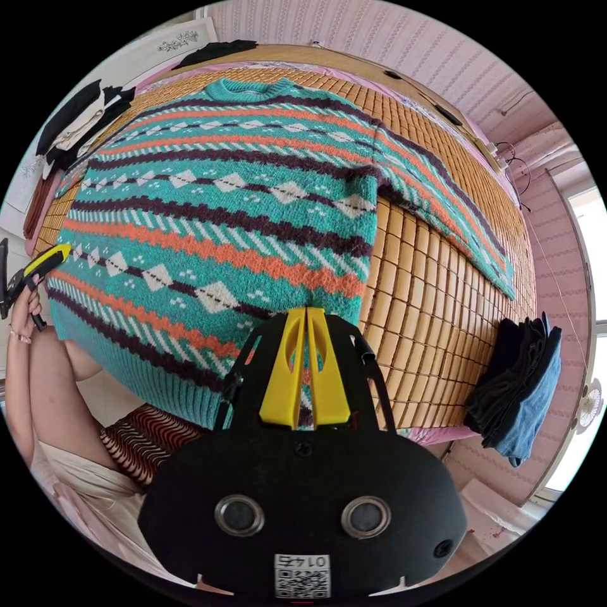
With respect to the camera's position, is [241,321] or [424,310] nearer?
[241,321]

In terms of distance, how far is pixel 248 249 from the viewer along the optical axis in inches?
6.73

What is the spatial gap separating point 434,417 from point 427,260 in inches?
10.04

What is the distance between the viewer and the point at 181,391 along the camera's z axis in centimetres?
15.5

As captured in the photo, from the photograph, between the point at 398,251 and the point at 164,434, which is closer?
the point at 398,251

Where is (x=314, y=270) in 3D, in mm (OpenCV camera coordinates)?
(10, -39, 174)

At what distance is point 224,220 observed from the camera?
0.171 m

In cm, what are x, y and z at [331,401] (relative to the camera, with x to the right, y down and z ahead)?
(1.0, 3.6, 6.3)

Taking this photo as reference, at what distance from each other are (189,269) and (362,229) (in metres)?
0.192

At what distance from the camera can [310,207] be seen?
178mm

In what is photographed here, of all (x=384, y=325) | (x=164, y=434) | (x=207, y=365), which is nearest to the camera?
(x=207, y=365)

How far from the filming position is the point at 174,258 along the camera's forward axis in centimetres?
16.3

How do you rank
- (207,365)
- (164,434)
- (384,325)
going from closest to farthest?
(207,365), (384,325), (164,434)

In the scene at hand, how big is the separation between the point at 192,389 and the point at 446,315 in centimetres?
35.3

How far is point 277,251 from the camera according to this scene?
0.175 m

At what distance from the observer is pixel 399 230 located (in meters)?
0.219

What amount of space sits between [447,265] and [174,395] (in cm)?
42.6

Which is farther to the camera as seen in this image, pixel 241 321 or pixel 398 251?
pixel 398 251

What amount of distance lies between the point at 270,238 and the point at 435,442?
0.459 m

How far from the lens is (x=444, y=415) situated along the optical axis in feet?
0.717

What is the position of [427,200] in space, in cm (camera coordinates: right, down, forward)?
(17.9, -15.8, 19.1)

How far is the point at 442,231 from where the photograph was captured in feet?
0.707

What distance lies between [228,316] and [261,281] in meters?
0.048
